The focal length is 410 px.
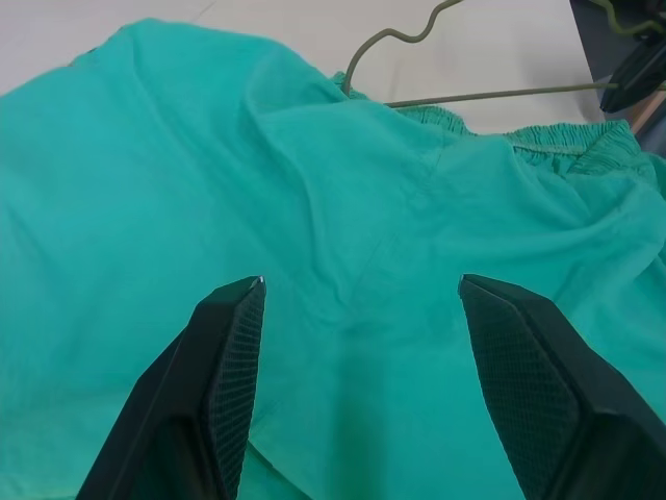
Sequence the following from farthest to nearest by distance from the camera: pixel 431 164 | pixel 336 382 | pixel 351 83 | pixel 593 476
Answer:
pixel 351 83
pixel 431 164
pixel 336 382
pixel 593 476

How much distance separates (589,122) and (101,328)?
1.227 ft

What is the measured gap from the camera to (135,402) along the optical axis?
64 millimetres

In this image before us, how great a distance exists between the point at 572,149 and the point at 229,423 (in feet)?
0.93

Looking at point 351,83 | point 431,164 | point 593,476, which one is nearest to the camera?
point 593,476

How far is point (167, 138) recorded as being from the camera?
216 mm

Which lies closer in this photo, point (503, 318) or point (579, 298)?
point (503, 318)

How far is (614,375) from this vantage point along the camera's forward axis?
63mm

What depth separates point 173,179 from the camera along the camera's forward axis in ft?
0.67

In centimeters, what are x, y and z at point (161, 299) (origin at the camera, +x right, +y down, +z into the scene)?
(-7.1, 2.0, 17.1)

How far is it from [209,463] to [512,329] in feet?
0.19

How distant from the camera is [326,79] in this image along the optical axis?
24.3 cm

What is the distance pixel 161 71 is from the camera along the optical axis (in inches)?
9.57

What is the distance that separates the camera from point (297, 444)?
14.6cm

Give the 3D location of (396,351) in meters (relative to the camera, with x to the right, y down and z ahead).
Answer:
(0.027, 0.042, 0.172)

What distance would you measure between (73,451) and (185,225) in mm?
99

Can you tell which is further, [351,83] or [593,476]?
[351,83]

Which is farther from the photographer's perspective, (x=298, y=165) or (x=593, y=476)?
(x=298, y=165)

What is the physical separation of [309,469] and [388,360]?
0.05 metres

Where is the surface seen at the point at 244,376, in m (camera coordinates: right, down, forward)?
(-0.017, 0.025, 0.080)

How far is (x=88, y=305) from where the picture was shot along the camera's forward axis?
0.17m

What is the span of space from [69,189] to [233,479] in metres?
0.18

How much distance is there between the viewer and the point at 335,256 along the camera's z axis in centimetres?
19.5
